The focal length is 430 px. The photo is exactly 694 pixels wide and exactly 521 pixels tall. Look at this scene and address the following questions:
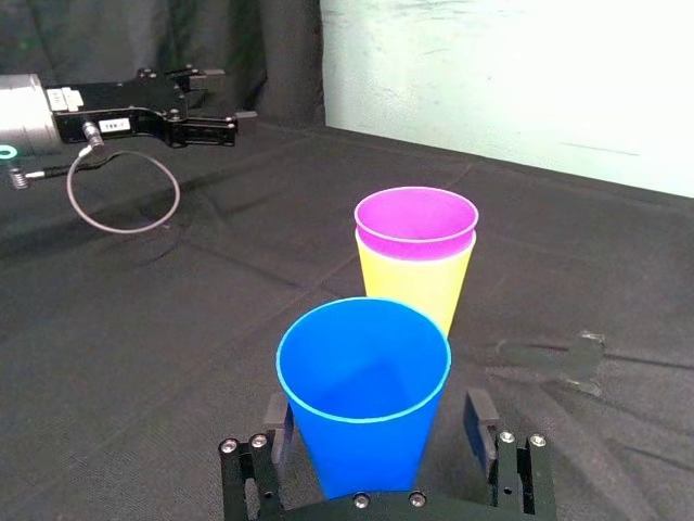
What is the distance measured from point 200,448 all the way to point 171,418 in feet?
0.09

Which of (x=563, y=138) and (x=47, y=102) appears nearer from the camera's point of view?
(x=47, y=102)

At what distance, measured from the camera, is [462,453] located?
210 mm

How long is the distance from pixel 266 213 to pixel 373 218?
0.22 m

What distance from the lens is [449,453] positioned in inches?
8.26

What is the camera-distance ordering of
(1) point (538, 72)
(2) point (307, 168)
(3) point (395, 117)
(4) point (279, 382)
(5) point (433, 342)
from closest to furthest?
(5) point (433, 342) → (4) point (279, 382) → (2) point (307, 168) → (1) point (538, 72) → (3) point (395, 117)

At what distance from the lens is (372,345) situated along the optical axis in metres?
0.20

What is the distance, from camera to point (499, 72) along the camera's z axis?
74.5 cm

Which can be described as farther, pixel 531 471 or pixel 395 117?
pixel 395 117

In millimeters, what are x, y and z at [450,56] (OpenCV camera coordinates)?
(184, -391, 789)

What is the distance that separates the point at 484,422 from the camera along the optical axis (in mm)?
158

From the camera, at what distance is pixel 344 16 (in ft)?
2.93

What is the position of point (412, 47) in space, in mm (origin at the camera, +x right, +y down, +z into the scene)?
(119, -429, 828)

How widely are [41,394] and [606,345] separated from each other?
34.5 centimetres

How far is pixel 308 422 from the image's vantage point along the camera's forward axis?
0.511ft

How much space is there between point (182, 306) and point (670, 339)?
0.33 m

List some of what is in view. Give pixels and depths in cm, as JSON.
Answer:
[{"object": "blue cup", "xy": [363, 397], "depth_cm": 21.2}, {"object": "yellow-green cup", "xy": [412, 288], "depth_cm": 21.5}, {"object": "purple cup", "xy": [414, 221], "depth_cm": 25.7}]

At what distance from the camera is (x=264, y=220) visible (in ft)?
1.39
